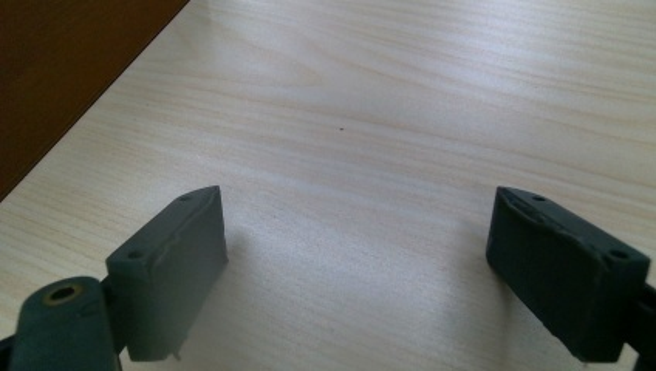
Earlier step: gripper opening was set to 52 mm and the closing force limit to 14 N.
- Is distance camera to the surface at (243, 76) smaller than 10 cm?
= nope
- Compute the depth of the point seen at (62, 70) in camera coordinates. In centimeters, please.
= 13.2
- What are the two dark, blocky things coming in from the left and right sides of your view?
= They are the fingers of my gripper.
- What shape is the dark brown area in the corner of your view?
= Roughly a triangle
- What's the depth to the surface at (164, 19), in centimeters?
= 16.3
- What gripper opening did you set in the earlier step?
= 52 mm
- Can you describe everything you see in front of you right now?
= I see a pale surface with a light wood grain and a tiny dark speck on it. Two dark gripper fingers reach in from the lower left and lower right, with nothing held between them. A dark brown area fills the upper left corner.
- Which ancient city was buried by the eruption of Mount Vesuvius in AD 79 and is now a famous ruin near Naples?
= The city was Pompeii.
